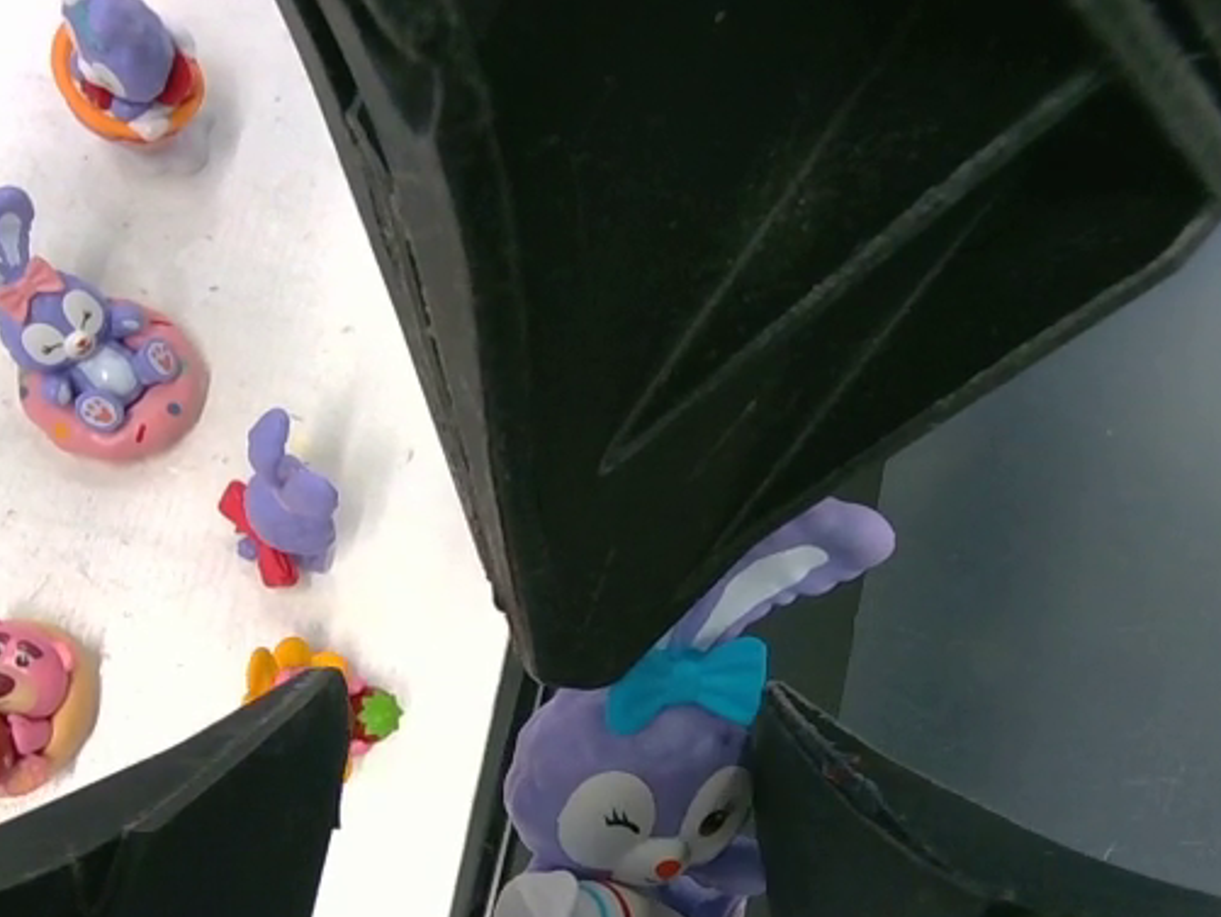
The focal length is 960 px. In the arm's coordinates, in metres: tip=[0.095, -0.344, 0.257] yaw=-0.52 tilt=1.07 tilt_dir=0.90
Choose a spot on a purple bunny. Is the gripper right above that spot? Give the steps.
Purple bunny: pixel (631, 820)
Spot straight below the gripper: (544, 699)
Offset right in the picture ≈ 0.007 m
Offset up in the picture ≈ -0.017 m
Picture right, in the arm's axes = (cos(yaw), sin(yaw)) = (cos(-0.52), sin(-0.52)) = (0.868, -0.497)
Picture up, in the arm's axes = (-sin(yaw), cos(yaw)) = (0.497, 0.868)
Move = offset right × picture right + offset up × picture up = 0.007 × (0.868, -0.497) + (-0.017) × (0.497, 0.868) = (-0.002, -0.018) m
Target = tip + move = (0.095, -0.344) + (-0.002, -0.018) = (0.093, -0.362) m
Distance to move = √((-0.002)² + (-0.018)²) = 0.018 m
Lined up (within 0.02 m)? 0.018 < 0.02, so yes
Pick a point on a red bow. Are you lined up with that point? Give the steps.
Red bow: pixel (276, 565)
Spot straight below the gripper: (544, 699)
Offset right in the picture ≈ -0.053 m
Offset up in the picture ≈ 0.056 m
Picture right, in the arm's axes = (cos(yaw), sin(yaw)) = (cos(-0.52), sin(-0.52)) = (0.868, -0.497)
Picture up, in the arm's axes = (-sin(yaw), cos(yaw)) = (0.497, 0.868)
Move = offset right × picture right + offset up × picture up = -0.053 × (0.868, -0.497) + 0.056 × (0.497, 0.868) = (-0.018, 0.075) m
Target = tip + move = (0.095, -0.344) + (-0.018, 0.075) = (0.077, -0.269) m
Distance to move = √((-0.018)² + 0.075²) = 0.077 m
Lined up (within 0.02 m)? 0.077 ≥ 0.02, so no
